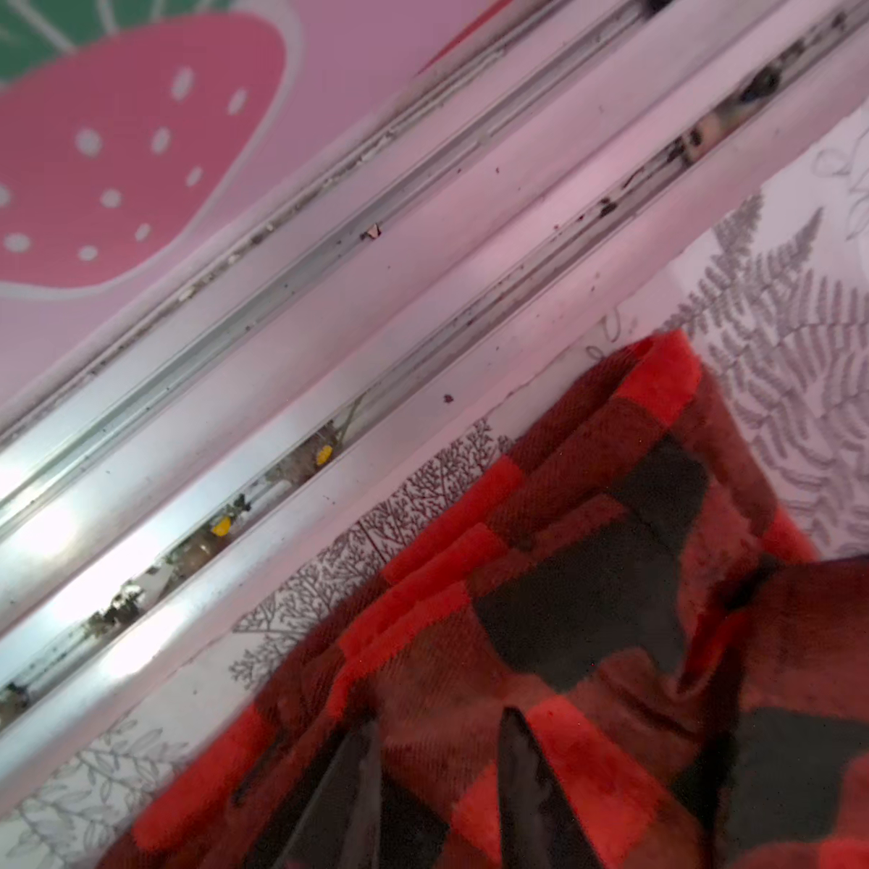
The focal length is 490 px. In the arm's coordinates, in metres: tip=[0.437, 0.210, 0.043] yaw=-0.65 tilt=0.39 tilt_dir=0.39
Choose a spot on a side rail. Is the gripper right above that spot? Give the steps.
Side rail: at (217, 421)
Spot straight below the gripper: (439, 733)
Gap right in the image ≈ -0.044 m
Gap up in the image ≈ 0.056 m
Image right, in the arm's axes = (cos(yaw), sin(yaw)) = (cos(-0.65), sin(-0.65)) = (0.796, -0.605)
Image up, in the arm's axes = (-sin(yaw), cos(yaw)) = (0.605, 0.796)
Move = gap right × image right + gap up × image up = -0.044 × (0.796, -0.605) + 0.056 × (0.605, 0.796) = (-0.001, 0.071) m
Target = tip + move = (0.437, 0.210) + (-0.001, 0.071) = (0.436, 0.281) m
Length of the move = √((-0.001)² + 0.071²) = 0.071 m
Lined up (within 0.02 m)? 0.071 ≥ 0.02, so no
